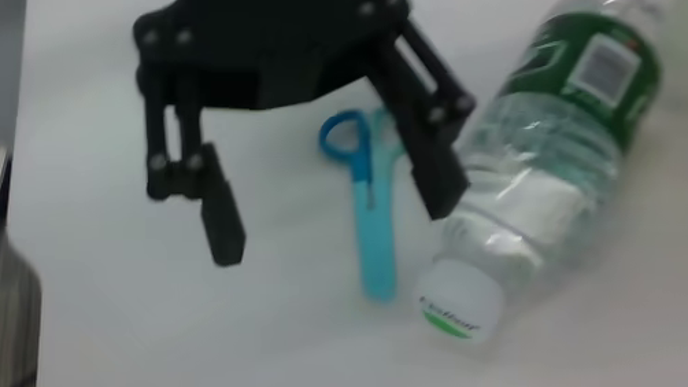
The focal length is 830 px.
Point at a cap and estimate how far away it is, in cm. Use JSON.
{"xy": [458, 298], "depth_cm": 30.5}
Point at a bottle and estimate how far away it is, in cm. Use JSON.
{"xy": [543, 154], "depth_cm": 32.6}
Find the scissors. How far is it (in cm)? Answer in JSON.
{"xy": [373, 161], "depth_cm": 41.3}
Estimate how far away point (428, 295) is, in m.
0.312
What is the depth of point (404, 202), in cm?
39.7
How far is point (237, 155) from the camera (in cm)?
45.8
